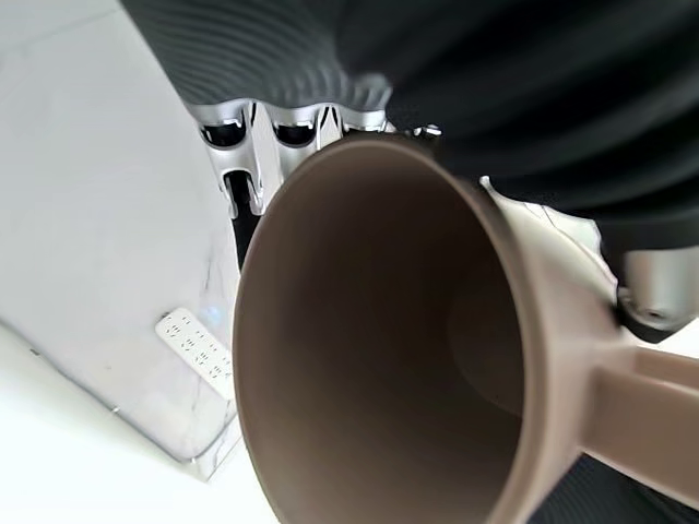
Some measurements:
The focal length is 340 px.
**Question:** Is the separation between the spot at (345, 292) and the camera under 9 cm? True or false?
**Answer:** false

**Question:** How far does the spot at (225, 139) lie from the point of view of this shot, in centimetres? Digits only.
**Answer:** 10.3

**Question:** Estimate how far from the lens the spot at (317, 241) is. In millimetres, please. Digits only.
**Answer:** 126

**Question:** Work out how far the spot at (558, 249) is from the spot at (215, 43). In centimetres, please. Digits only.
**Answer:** 8.0

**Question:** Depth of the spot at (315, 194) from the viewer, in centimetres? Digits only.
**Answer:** 11.0

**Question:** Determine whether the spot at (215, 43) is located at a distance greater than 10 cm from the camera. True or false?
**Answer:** false

